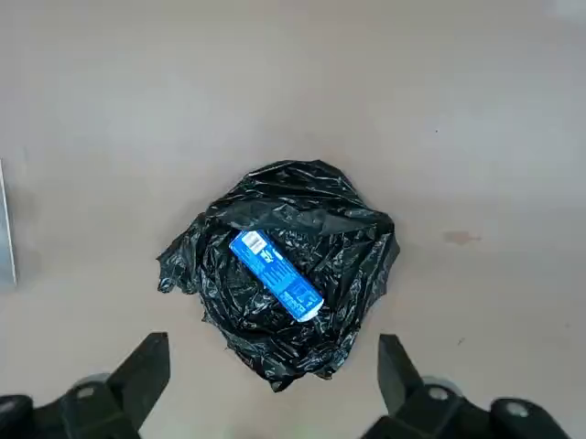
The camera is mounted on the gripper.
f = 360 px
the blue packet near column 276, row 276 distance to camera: 58.3 cm
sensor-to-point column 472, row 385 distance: 69.6 cm
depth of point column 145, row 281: 64.9 cm
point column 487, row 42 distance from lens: 58.1 cm
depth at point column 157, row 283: 65.0 cm
